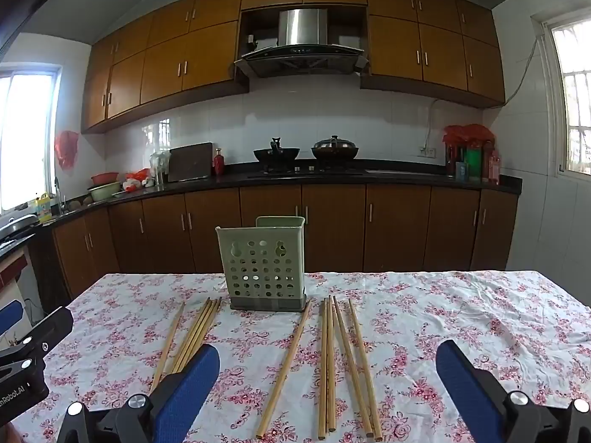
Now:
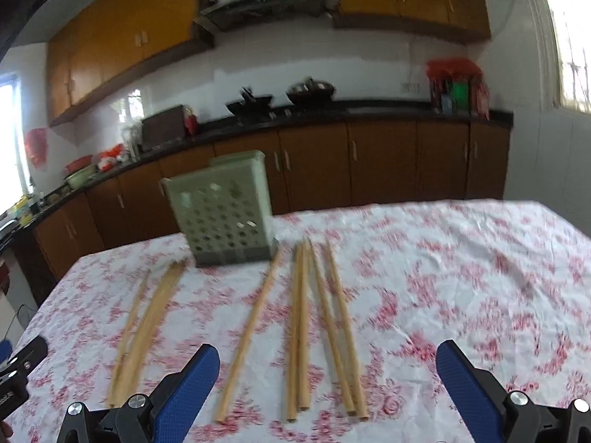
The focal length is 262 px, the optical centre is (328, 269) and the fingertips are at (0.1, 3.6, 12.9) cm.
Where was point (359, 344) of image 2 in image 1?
[376, 385]
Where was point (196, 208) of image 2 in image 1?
[242, 258]
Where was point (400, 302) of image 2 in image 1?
[409, 356]
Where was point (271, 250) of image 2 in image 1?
[302, 304]
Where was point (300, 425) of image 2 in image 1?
[328, 442]
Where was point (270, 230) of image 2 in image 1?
[303, 286]
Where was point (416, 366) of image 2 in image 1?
[420, 404]
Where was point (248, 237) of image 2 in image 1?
[284, 290]
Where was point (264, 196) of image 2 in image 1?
[301, 256]
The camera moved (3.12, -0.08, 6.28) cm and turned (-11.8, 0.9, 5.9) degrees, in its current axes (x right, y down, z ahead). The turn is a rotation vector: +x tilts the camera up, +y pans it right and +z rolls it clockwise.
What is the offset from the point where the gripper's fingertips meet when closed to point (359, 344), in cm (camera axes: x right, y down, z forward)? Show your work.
In image 1: (376, 385)
Lens distortion: too large to triangulate
Depth by eye ≈ 22.6 cm
Right of the camera ≈ 2.8 cm
Down from the camera ≈ 6.7 cm
Offset = (right, down, depth) − fingertips = (2.8, 6.7, 22.6) − (0.1, 3.6, 12.9) = (2.7, 3.1, 9.7) cm
If I closed now, would that point be between the fingertips? no
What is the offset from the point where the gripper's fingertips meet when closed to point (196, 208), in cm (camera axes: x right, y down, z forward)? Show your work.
In image 1: (242, 258)
Lens distortion: too large to triangulate
Depth by eye ≈ 29.7 cm
Right of the camera ≈ -16.8 cm
Down from the camera ≈ -7.8 cm
Offset = (right, down, depth) − fingertips = (-16.8, -7.8, 29.7) − (0.1, 3.6, 12.9) = (-16.9, -11.4, 16.8) cm
If I closed now, would that point be between the fingertips? no
